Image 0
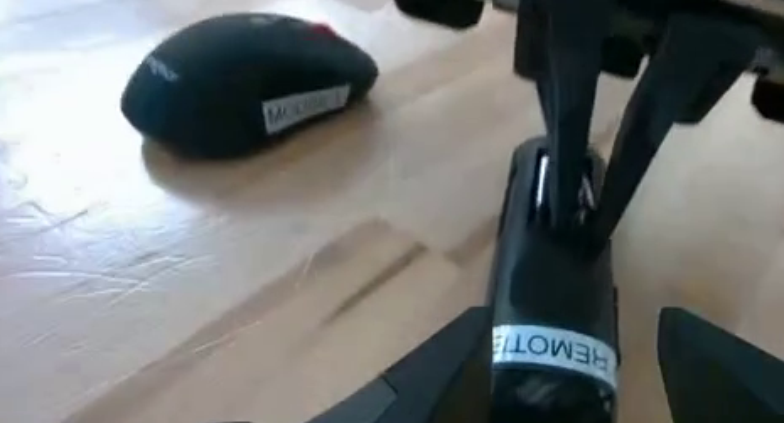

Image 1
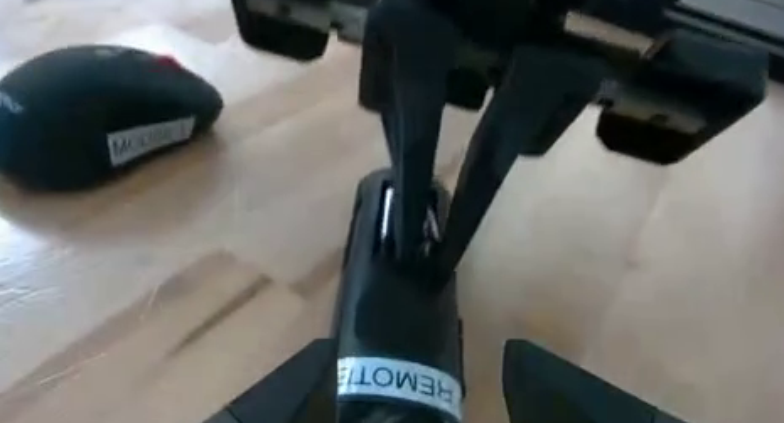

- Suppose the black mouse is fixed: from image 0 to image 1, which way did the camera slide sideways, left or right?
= right
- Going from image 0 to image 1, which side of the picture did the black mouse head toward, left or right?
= left
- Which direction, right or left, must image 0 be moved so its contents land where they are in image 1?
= left
